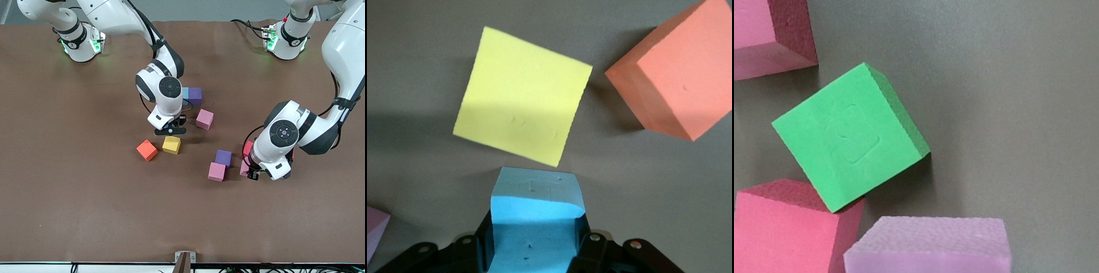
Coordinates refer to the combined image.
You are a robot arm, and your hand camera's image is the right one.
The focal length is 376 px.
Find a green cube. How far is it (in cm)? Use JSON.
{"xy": [849, 135], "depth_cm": 20.3}
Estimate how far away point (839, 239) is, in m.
0.223
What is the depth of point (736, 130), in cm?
26.3
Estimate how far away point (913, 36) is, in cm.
25.4
